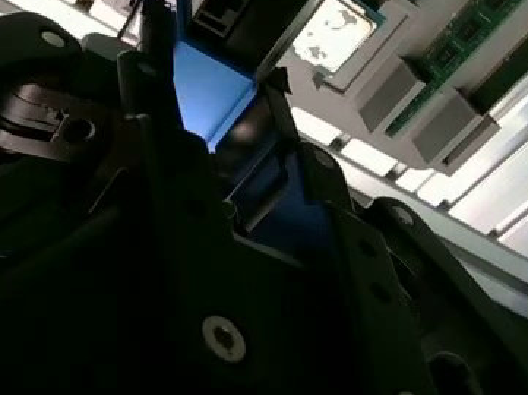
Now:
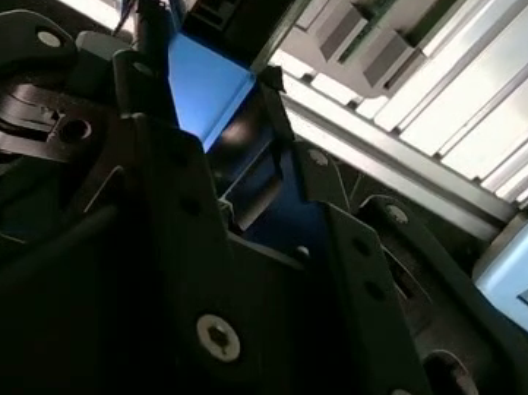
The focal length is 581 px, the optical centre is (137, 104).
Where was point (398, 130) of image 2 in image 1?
[447, 205]
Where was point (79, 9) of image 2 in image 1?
hidden
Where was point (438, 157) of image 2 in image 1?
[494, 235]
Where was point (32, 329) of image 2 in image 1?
on the gripper
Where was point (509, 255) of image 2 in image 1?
out of view
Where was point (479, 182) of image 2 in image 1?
out of view
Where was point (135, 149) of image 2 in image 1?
on the gripper
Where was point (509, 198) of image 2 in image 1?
out of view
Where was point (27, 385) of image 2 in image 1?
on the gripper
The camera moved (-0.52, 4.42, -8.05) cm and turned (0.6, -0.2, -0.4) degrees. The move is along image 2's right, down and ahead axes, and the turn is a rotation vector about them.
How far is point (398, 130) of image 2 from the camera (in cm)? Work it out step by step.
Match in image 1: (447, 205)
Lens distortion: small
With the camera's turn undone = (447, 205) rotated by (-0.6, 0.2, 0.4) degrees = (449, 214)
Parallax in y = 214 - 130 = 84 px
Pixels from centre = 214 - 104 = 110 px
Depth = (focal length · move down - pixels from centre · move ahead) / parallax = (581 · 4.42 - 110 · (-8.05)) / 84 = (2568.02 - (-885.5)) / 84 = 3453.52 / 84 = 41.1 cm
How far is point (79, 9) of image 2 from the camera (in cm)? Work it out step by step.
Match in image 1: hidden, so can't triangulate
Depth ≈ 38.5 cm
